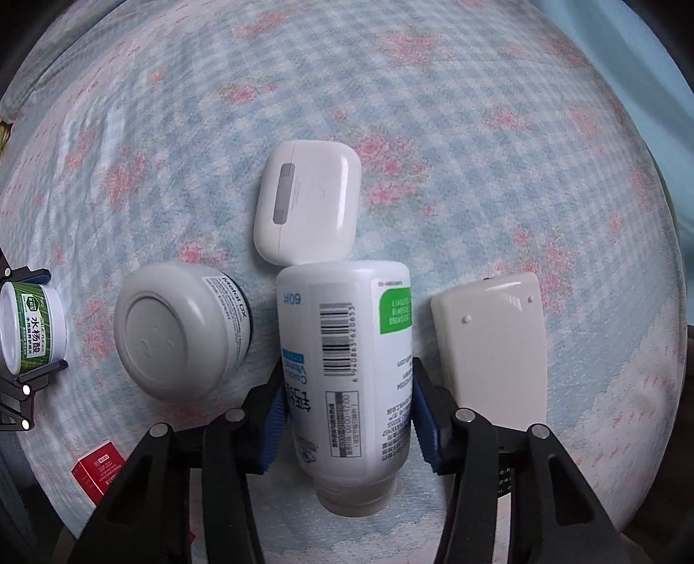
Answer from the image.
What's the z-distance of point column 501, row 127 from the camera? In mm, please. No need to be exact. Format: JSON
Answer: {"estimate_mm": 109}
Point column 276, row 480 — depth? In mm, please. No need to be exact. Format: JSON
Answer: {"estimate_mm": 111}
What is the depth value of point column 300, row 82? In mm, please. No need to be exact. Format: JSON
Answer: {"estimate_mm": 108}
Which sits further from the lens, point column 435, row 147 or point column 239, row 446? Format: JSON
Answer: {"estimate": "point column 435, row 147"}
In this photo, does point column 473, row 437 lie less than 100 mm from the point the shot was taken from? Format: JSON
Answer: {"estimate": true}
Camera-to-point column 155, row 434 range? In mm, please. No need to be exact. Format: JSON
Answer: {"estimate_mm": 59}
